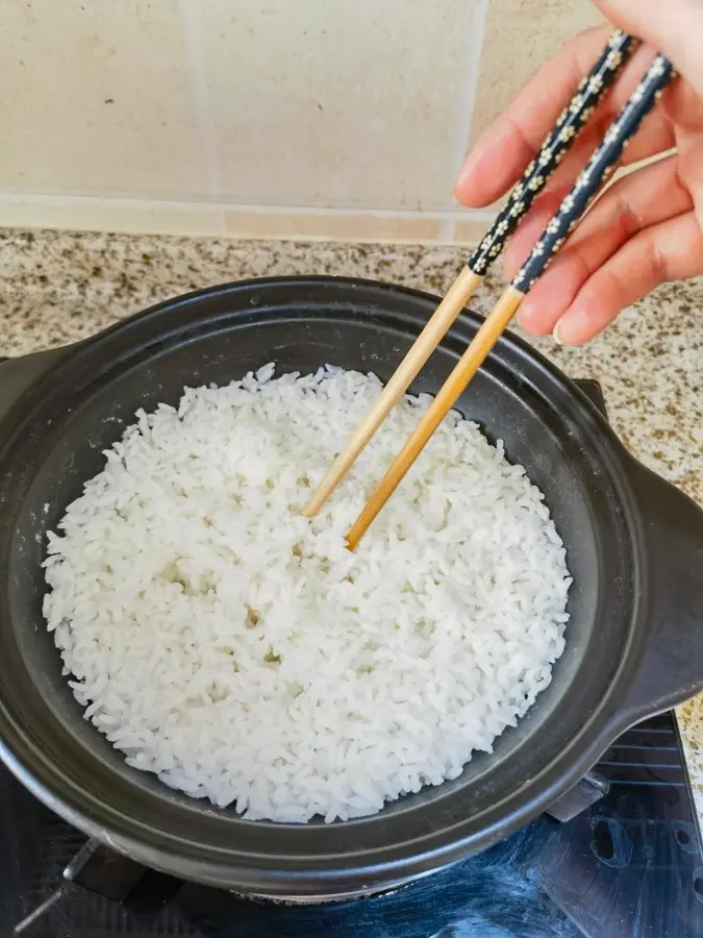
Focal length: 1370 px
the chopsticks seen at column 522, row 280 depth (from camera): 45.2 cm
